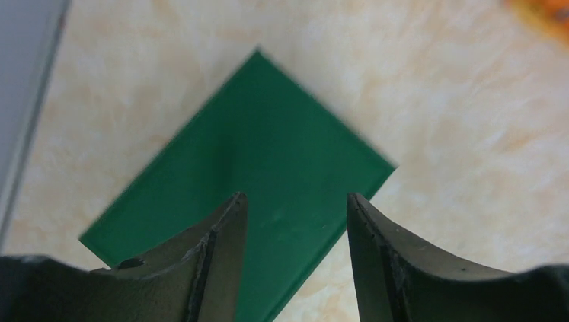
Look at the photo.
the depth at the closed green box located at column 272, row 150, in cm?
~29.9 cm
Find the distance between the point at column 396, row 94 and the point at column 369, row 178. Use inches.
~6.1 in
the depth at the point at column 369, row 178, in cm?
~30.1 cm
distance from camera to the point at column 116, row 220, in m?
~0.286 m
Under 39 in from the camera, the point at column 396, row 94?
Yes
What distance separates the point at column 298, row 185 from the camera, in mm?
~296 mm
